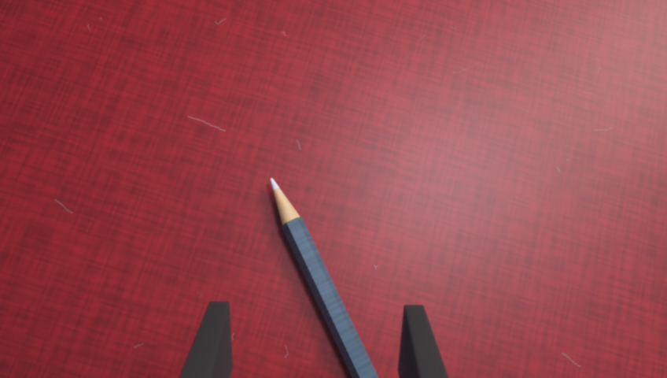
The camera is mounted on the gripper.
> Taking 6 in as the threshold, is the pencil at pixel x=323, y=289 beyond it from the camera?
yes
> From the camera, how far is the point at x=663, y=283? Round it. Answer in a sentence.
The camera is 9 in from the point at x=663, y=283.
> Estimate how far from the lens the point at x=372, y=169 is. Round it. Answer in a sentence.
The camera is 9 in from the point at x=372, y=169.
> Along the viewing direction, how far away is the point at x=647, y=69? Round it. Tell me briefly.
Roughly 10 in from the viewpoint.
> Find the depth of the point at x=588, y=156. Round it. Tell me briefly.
Maybe 9 in.
